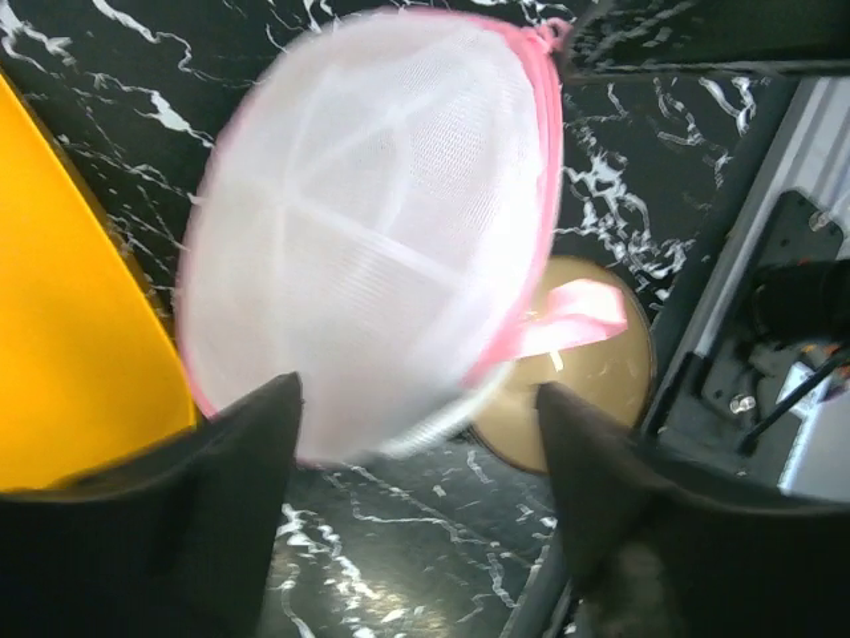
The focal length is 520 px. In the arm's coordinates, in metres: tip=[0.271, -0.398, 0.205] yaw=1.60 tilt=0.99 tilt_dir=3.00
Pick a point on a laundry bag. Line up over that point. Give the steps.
Laundry bag: at (360, 227)
Where the gripper would land: (420, 391)
Offset right in the image: about -0.018 m
Offset up in the image: about 0.047 m
Image right, in the arm's axes = (cos(yaw), sin(yaw)) = (cos(1.60), sin(1.60)) = (-0.029, 1.000)
Image up, in the arm's axes = (-sin(yaw), cos(yaw)) = (-1.000, -0.029)
Move = offset right * image right + offset up * image up = -0.018 * (-0.029, 1.000) + 0.047 * (-1.000, -0.029) = (-0.046, -0.019) m
New position = tip + move = (0.271, -0.398) + (-0.046, -0.019) = (0.225, -0.417) m
Distance to move = sqrt((-0.046)^2 + (-0.019)^2) = 0.050 m
Lined up before the move (within 0.02 m)? 0.050 >= 0.02, so no
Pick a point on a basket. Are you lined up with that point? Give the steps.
Basket: at (67, 332)
Where the gripper would land: (420, 391)
Offset right in the image: about -0.158 m
Offset up in the image: about 0.027 m
Image right, in the arm's axes = (cos(yaw), sin(yaw)) = (cos(1.60), sin(1.60)) = (-0.029, 1.000)
Image up, in the arm's axes = (-sin(yaw), cos(yaw)) = (-1.000, -0.029)
Move = offset right * image right + offset up * image up = -0.158 * (-0.029, 1.000) + 0.027 * (-1.000, -0.029) = (-0.022, -0.159) m
New position = tip + move = (0.271, -0.398) + (-0.022, -0.159) = (0.249, -0.557) m
Distance to move = sqrt((-0.022)^2 + (-0.159)^2) = 0.161 m
Lined up (within 0.02 m)? 0.161 >= 0.02, so no
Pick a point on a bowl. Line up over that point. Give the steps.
Bowl: at (604, 392)
Where the gripper would land: (420, 391)
Offset right in the image: about 0.159 m
Offset up in the image: about -0.004 m
Image right, in the arm's axes = (cos(yaw), sin(yaw)) = (cos(1.60), sin(1.60)) = (-0.029, 1.000)
Image up, in the arm's axes = (-sin(yaw), cos(yaw)) = (-1.000, -0.029)
Move = offset right * image right + offset up * image up = 0.159 * (-0.029, 1.000) + (-0.004) * (-1.000, -0.029) = (-0.001, 0.159) m
New position = tip + move = (0.271, -0.398) + (-0.001, 0.159) = (0.270, -0.239) m
Distance to move = sqrt((-0.001)^2 + 0.159^2) = 0.159 m
Lined up before the move (within 0.02 m)? 0.159 >= 0.02, so no
